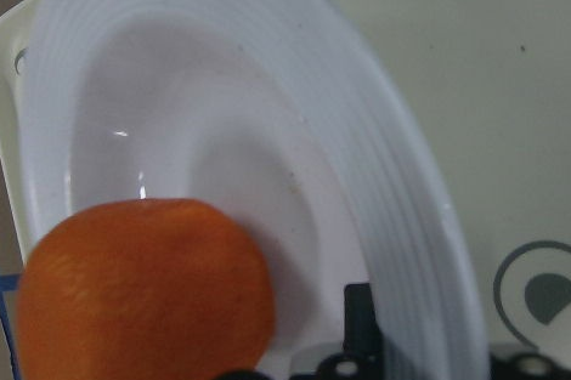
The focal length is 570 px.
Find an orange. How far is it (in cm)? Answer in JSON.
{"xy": [143, 298], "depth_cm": 14.6}
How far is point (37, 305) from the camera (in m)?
0.150
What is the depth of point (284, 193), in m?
0.181
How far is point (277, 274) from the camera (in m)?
0.189
